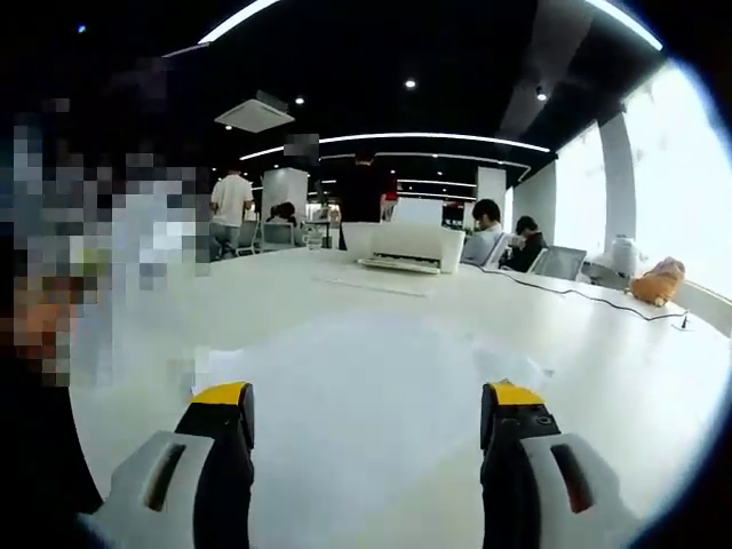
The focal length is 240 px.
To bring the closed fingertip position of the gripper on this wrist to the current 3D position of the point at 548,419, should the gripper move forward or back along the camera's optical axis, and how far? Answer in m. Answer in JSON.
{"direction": "back", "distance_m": 0.068}

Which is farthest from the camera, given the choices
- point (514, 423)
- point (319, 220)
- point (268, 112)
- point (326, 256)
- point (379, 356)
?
point (319, 220)

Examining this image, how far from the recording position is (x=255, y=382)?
189 millimetres

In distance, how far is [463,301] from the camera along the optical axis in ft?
1.582

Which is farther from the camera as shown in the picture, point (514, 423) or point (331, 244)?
point (331, 244)

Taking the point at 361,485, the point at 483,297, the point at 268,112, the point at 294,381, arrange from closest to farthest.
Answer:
the point at 361,485 → the point at 294,381 → the point at 483,297 → the point at 268,112

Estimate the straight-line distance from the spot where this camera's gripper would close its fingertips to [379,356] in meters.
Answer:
0.136

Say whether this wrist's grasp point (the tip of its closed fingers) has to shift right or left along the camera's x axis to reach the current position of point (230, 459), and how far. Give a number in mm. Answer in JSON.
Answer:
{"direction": "left", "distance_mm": 54}

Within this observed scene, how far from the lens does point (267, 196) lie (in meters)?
5.213

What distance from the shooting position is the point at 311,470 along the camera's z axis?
0.357 ft

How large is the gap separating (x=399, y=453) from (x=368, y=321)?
23.9 centimetres

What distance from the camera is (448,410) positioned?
0.169 meters

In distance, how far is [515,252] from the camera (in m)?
2.209

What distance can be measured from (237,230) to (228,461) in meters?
3.222

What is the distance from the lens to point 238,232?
2771 millimetres

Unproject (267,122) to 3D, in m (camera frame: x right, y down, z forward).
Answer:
(-1.495, -2.336, 2.848)

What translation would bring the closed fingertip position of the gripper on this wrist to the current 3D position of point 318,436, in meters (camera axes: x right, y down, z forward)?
(-0.045, 0.054, 0.011)

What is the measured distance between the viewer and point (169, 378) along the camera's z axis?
0.163 metres

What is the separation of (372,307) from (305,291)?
0.160 metres

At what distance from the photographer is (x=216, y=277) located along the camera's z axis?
0.562 m

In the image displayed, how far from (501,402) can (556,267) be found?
1.641 m

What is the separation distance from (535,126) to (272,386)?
4318mm

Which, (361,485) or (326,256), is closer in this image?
(361,485)

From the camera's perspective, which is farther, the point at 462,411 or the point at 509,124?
the point at 509,124

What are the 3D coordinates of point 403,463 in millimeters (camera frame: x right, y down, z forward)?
(23, 117, 118)

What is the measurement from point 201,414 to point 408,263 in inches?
30.50

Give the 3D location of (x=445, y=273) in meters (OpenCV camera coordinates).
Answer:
(0.259, -0.014, 0.764)
